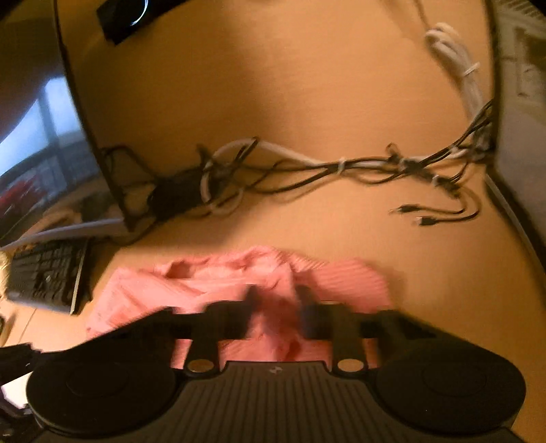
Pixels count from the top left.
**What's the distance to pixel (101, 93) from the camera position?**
31.6 cm.

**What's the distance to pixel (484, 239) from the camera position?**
19.2 cm.

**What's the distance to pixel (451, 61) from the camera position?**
19.4 cm.

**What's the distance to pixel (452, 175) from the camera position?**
25.6 cm.

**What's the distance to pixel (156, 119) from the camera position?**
34.1 cm.

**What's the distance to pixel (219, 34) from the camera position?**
24.9 cm.

